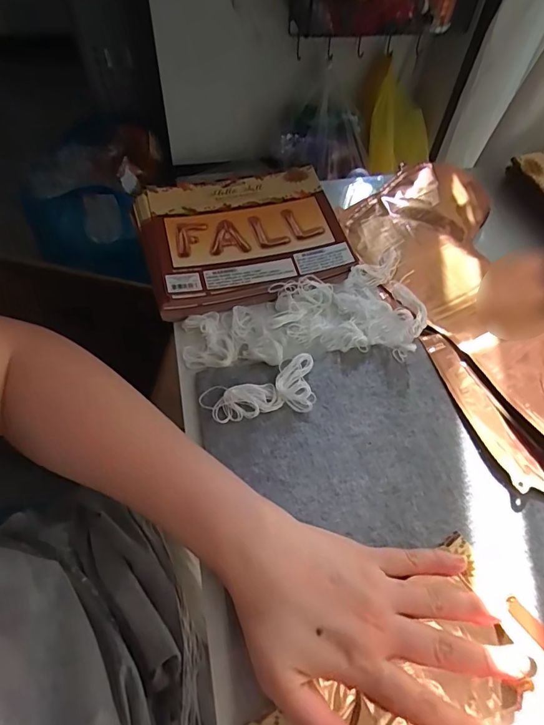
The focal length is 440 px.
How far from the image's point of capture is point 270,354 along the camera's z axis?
39.4 cm

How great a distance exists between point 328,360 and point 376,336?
0.173 ft

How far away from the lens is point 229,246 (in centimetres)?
45.9

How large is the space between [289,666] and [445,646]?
9.8 centimetres

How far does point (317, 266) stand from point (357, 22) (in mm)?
675

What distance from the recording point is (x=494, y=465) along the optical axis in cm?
35.4

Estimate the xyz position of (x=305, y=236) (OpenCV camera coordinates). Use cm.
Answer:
(3.6, -13.5, 47.4)

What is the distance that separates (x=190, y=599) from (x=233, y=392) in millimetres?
261

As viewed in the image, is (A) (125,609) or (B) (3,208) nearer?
(A) (125,609)

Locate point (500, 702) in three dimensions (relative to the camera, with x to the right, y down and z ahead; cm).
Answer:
(13.9, 20.7, 27.0)

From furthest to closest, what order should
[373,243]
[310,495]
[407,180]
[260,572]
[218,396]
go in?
[407,180] → [373,243] → [218,396] → [310,495] → [260,572]

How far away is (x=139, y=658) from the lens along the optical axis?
0.441 m

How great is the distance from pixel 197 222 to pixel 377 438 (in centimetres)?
29.2

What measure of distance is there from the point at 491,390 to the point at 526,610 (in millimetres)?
172

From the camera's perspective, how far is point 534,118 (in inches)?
21.44

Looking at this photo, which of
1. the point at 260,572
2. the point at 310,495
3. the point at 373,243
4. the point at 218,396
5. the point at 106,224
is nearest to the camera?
the point at 260,572

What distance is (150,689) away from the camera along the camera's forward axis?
446mm

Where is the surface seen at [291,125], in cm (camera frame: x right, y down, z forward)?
(4.4, -55.5, 103.5)

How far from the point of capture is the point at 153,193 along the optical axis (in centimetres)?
50.3

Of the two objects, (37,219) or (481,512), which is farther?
(37,219)

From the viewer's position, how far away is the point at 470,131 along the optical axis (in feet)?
2.541

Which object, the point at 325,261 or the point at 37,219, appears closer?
the point at 325,261

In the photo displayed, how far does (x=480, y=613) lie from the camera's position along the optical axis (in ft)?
0.954
